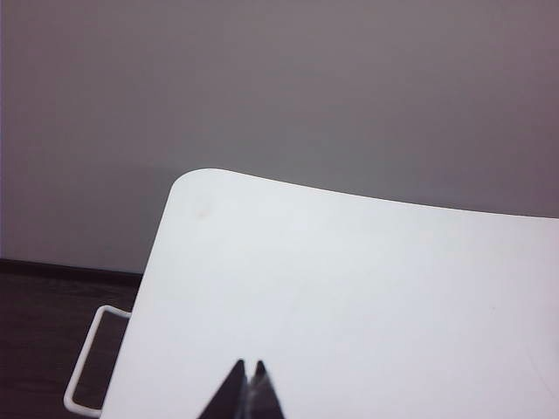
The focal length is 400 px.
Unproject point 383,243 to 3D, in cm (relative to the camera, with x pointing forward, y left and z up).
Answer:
(39.5, -9.7, -3.2)

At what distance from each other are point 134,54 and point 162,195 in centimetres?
32.5

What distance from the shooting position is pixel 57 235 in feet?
3.44

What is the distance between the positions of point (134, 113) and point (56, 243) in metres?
0.51

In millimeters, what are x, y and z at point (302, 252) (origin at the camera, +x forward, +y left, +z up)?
(358, -14, -38)

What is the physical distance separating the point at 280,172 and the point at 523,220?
50.7 cm

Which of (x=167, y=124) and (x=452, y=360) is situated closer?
(x=452, y=360)

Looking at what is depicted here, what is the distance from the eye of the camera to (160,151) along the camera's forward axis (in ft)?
2.79

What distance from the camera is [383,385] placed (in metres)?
0.28

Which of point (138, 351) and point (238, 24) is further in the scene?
point (238, 24)

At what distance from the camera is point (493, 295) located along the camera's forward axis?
370mm

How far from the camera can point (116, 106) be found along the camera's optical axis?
2.565ft

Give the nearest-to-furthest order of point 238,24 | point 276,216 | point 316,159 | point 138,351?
point 138,351, point 276,216, point 238,24, point 316,159

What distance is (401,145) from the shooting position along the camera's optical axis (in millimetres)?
825

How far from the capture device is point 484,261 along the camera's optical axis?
1.332ft

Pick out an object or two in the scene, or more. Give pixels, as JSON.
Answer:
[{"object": "white wire bracket", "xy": [82, 359]}]

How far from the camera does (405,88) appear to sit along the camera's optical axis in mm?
743

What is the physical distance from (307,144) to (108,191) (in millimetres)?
479
